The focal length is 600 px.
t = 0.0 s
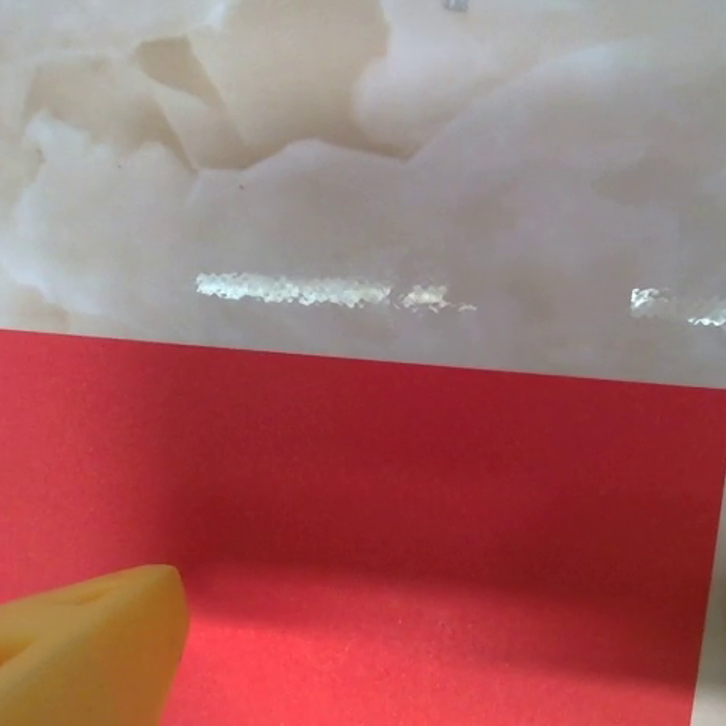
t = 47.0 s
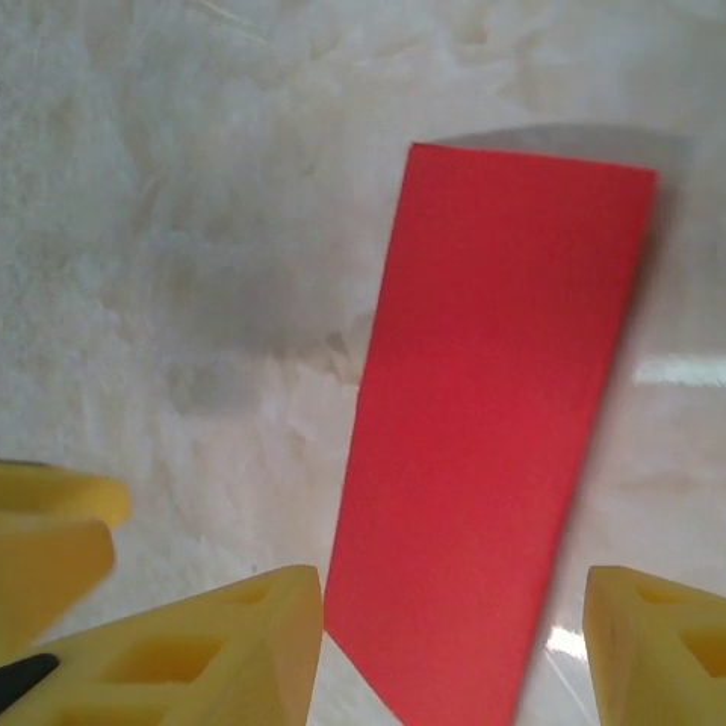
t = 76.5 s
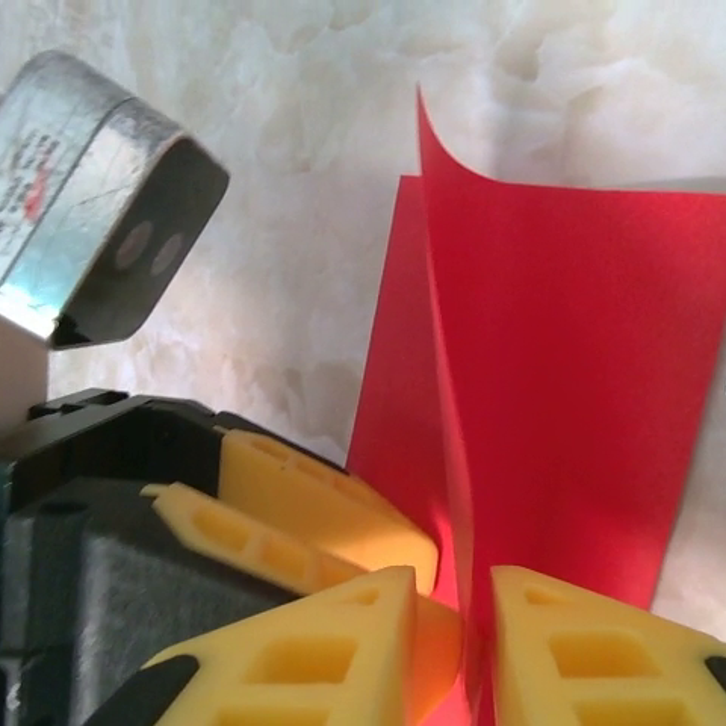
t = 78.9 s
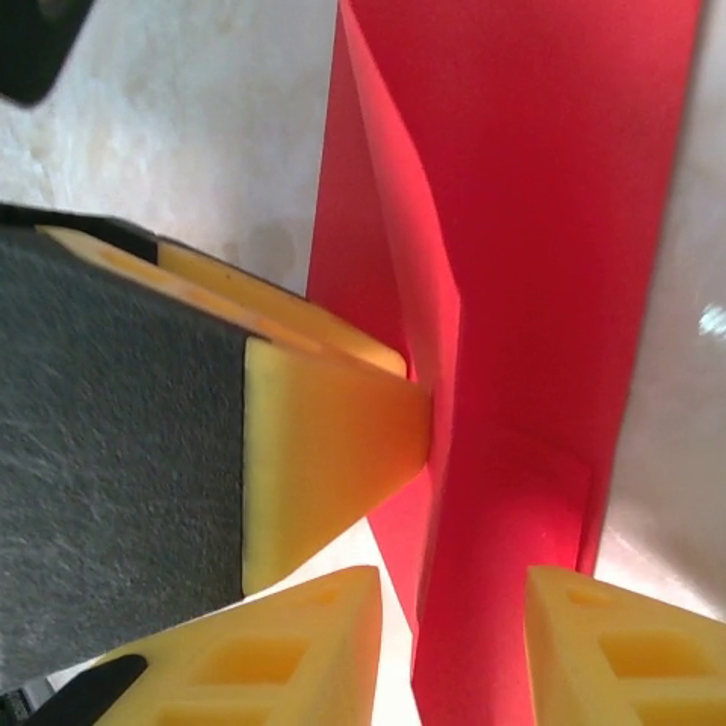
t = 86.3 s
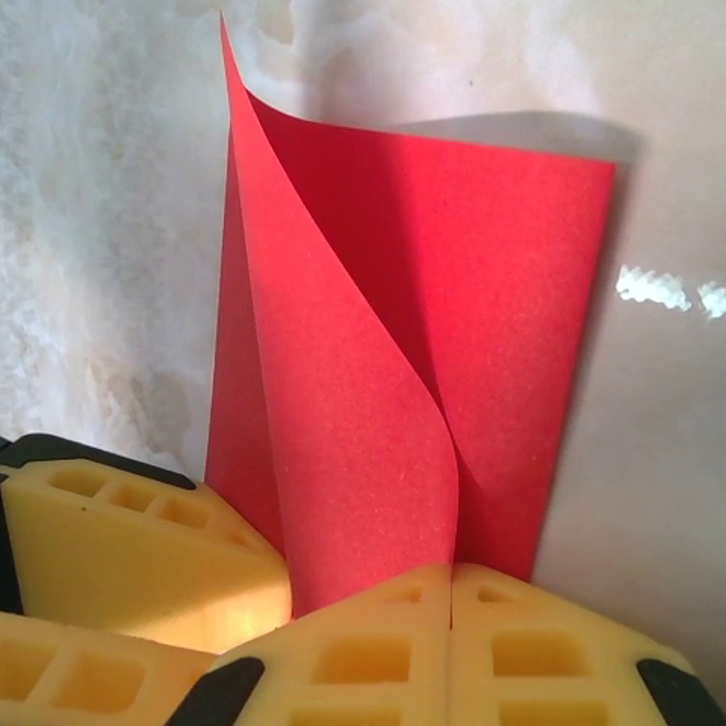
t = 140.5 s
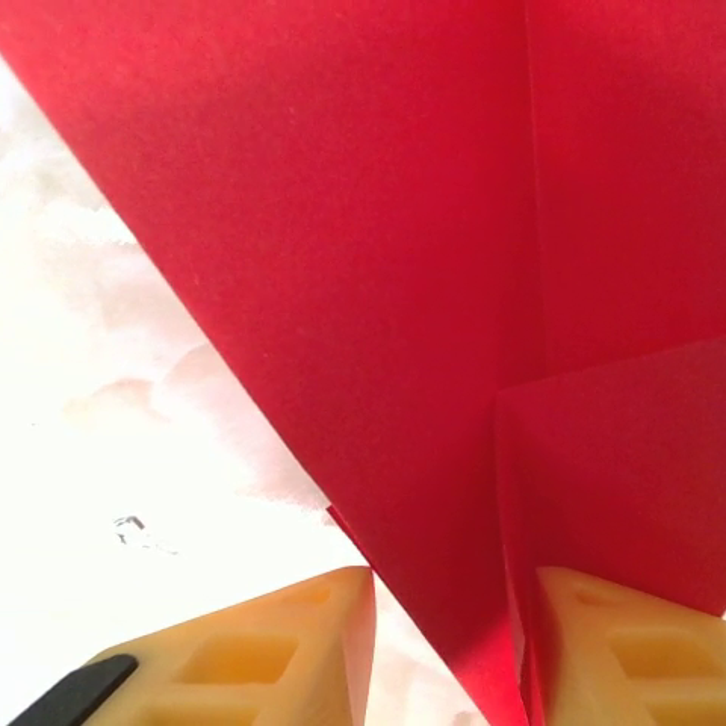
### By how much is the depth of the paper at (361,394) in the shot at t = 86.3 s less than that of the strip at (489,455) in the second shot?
85 millimetres

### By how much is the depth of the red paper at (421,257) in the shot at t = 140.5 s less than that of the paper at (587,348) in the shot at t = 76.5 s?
26 millimetres

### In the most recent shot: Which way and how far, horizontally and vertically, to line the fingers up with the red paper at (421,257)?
5 millimetres to the left; 48 millimetres up

